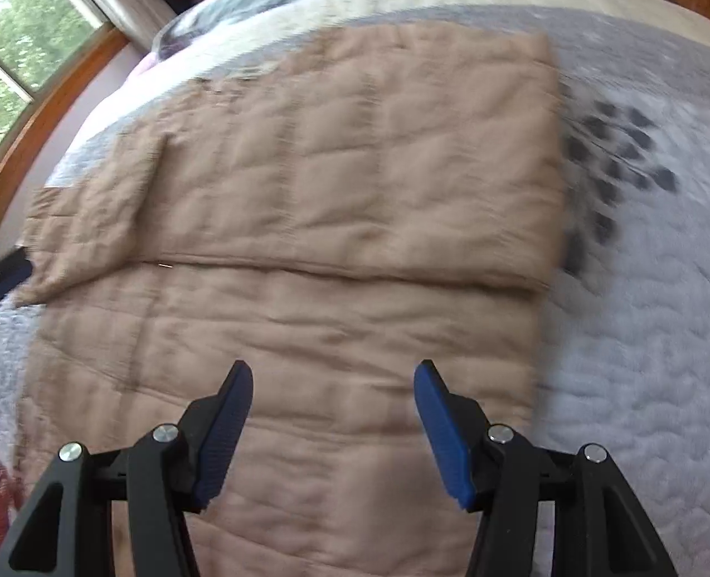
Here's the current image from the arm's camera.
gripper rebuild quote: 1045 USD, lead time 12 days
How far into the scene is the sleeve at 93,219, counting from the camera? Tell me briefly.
258 mm from the camera.

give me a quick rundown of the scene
A tan quilted garment, probably a jacket, is lying partly folded on a grey quilted bedspread with a dark leaf-like print. Two black gripper fingers with blue pads reach in from the bottom, and there's a wood-framed window at the upper left.

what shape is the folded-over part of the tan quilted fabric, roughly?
It's roughly rectangular.

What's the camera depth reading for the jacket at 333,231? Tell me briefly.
I'd estimate 177 mm.

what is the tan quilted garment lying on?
It's lying on a light grey quilted bedspread.

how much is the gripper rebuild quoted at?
The rebuild is quoted at 1045 USD.

